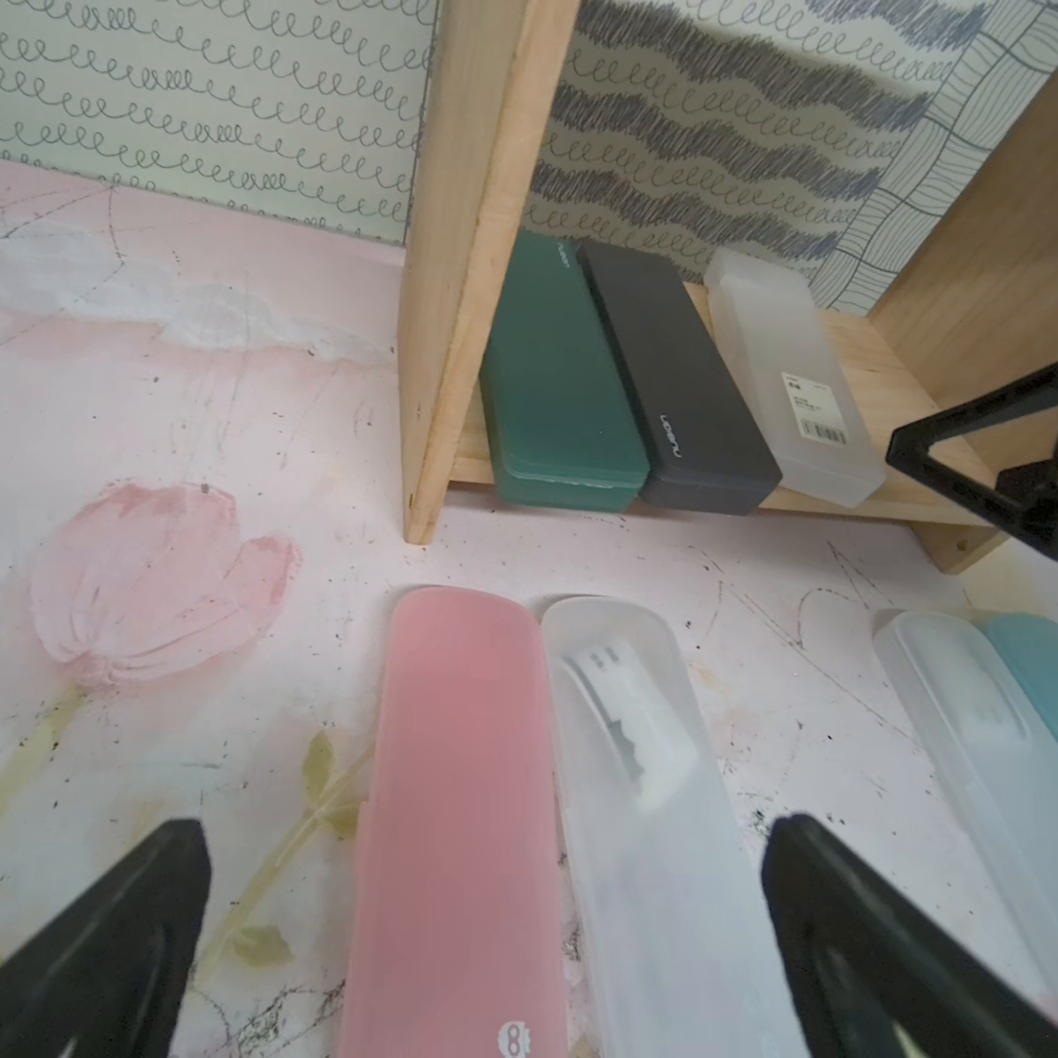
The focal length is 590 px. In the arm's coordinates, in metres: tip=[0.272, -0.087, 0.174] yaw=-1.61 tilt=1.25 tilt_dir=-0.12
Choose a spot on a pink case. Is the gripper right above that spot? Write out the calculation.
Pink case: pixel (453, 982)
Spot straight below the gripper: (390, 991)
Error right in the picture ~ 0.021 m
Error up in the picture ~ 0.003 m
Picture right, in the arm's axes = (cos(yaw), sin(yaw)) = (cos(-1.61), sin(-1.61)) = (-0.039, -0.999)
Picture up, in the arm's axes = (-sin(yaw), cos(yaw)) = (0.999, -0.039)
Move = error right * picture right + error up * picture up = 0.021 * (-0.039, -0.999) + 0.003 * (0.999, -0.039) = (0.002, -0.021) m
Target = tip + move = (0.272, -0.087) + (0.002, -0.021) = (0.274, -0.108) m
Distance to move = sqrt(0.002**2 + (-0.021)**2) = 0.021 m
Lined up (within 0.02 m)? 0.021 >= 0.02, so no
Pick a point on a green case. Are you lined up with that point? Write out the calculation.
Green case: pixel (570, 457)
Spot straight below the gripper: (390, 991)
Error right in the picture ~ 0.053 m
Error up in the picture ~ 0.171 m
Picture right, in the arm's axes = (cos(yaw), sin(yaw)) = (cos(-1.61), sin(-1.61)) = (-0.039, -0.999)
Picture up, in the arm's axes = (-sin(yaw), cos(yaw)) = (0.999, -0.039)
Move = error right * picture right + error up * picture up = 0.053 * (-0.039, -0.999) + 0.171 * (0.999, -0.039) = (0.169, -0.060) m
Target = tip + move = (0.272, -0.087) + (0.169, -0.060) = (0.441, -0.147) m
Distance to move = sqrt(0.169**2 + (-0.060)**2) = 0.179 m
Lined up (within 0.02 m)? 0.179 >= 0.02, so no
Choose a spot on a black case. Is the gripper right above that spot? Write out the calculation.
Black case: pixel (711, 460)
Spot straight below the gripper: (390, 991)
Error right in the picture ~ 0.126 m
Error up in the picture ~ 0.186 m
Picture right, in the arm's axes = (cos(yaw), sin(yaw)) = (cos(-1.61), sin(-1.61)) = (-0.039, -0.999)
Picture up, in the arm's axes = (-sin(yaw), cos(yaw)) = (0.999, -0.039)
Move = error right * picture right + error up * picture up = 0.126 * (-0.039, -0.999) + 0.186 * (0.999, -0.039) = (0.181, -0.133) m
Target = tip + move = (0.272, -0.087) + (0.181, -0.133) = (0.453, -0.220) m
Distance to move = sqrt(0.181**2 + (-0.133)**2) = 0.225 m
Lined up (within 0.02 m)? 0.225 >= 0.02, so no
